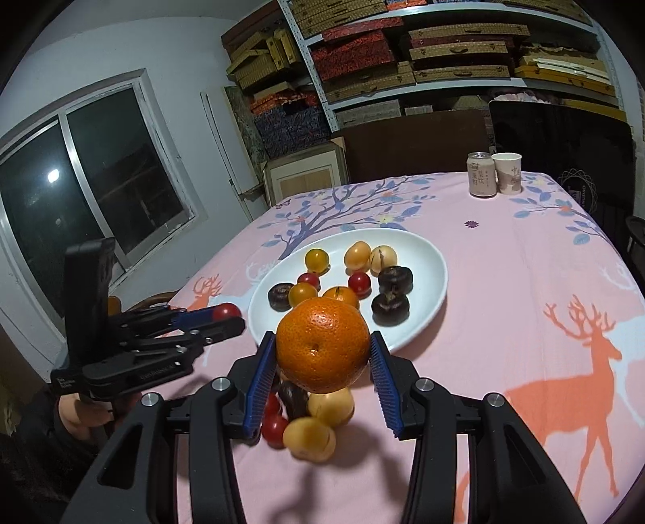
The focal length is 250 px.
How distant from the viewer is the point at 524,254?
0.269 metres

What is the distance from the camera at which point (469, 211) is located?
0.409m

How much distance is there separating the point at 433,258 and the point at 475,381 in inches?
6.34

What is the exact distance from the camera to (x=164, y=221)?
1.264 metres

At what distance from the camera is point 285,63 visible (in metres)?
1.174

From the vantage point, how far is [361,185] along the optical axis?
0.694 meters

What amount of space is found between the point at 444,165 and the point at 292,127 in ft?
3.379

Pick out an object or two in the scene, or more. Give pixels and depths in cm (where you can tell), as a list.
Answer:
- orange (323, 346): 10.3 cm
- plate (431, 298)

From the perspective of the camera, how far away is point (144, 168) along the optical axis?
1.103m

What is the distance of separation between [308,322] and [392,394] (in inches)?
1.89

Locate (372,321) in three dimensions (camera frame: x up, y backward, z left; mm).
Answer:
(-52, -274, -54)

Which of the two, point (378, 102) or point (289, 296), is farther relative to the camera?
point (378, 102)

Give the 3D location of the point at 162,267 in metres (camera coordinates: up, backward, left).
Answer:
(0.046, -1.201, 0.921)

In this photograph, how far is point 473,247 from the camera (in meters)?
0.324

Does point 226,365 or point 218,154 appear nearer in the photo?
point 226,365

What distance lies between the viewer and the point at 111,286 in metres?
0.978

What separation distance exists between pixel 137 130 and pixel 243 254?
4.332 feet

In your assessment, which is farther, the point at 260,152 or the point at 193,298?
the point at 260,152
